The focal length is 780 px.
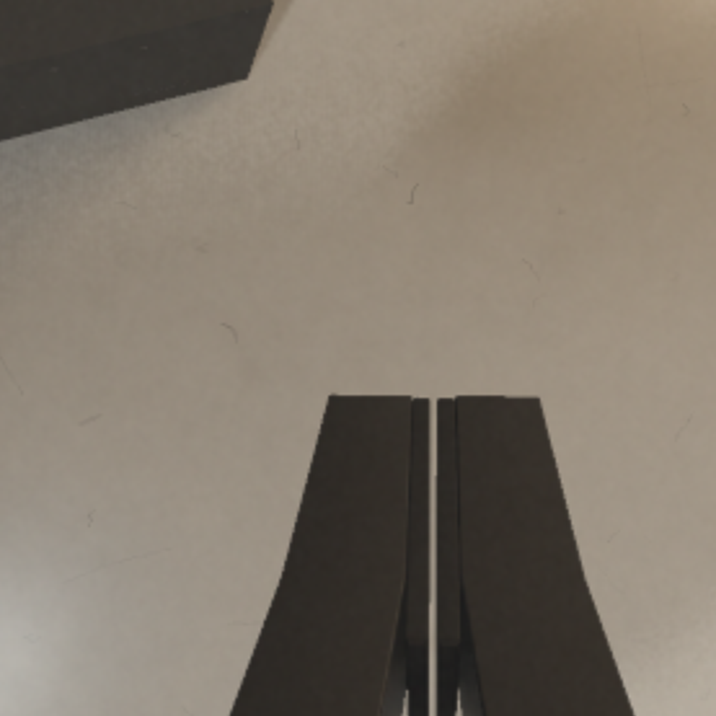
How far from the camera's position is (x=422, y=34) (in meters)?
0.144

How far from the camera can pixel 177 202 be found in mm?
143

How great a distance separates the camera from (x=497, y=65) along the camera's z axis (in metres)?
0.148

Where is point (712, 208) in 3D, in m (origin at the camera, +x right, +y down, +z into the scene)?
(0.078, -0.033, 0.163)

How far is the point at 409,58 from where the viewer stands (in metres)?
0.145

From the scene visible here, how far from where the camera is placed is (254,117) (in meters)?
0.142

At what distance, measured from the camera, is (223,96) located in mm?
141

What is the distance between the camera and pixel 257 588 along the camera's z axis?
0.162m

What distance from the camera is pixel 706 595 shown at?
0.601ft

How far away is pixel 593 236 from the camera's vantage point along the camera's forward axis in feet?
0.522
